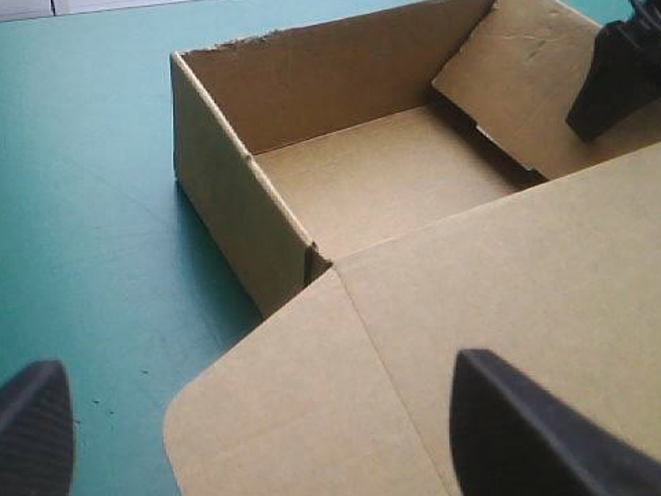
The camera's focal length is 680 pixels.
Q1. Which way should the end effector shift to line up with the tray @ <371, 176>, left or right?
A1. I'd say right.

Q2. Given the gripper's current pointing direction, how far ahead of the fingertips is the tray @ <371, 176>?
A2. 38.0 cm forward.

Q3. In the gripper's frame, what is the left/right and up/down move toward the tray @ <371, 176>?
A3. It's 8.8 cm right and 7.3 cm down in the gripper's frame.

